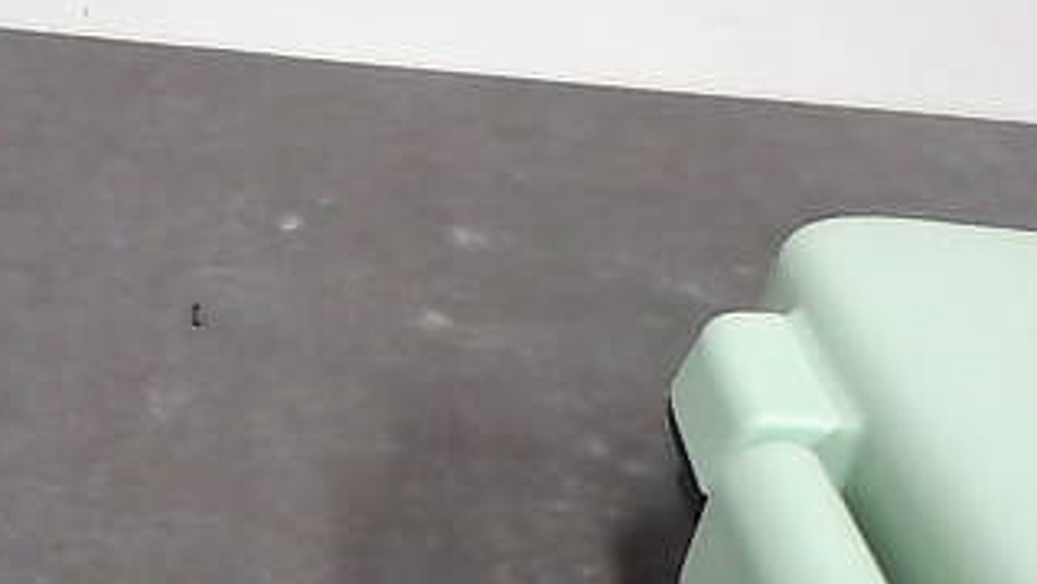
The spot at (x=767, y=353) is 78 mm above the tabletop.
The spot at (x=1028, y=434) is 88 mm above the tabletop.
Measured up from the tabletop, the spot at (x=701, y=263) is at 0 mm.
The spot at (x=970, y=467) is 86 mm above the tabletop.
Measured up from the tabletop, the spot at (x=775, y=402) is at 76 mm.
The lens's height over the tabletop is 206 mm.
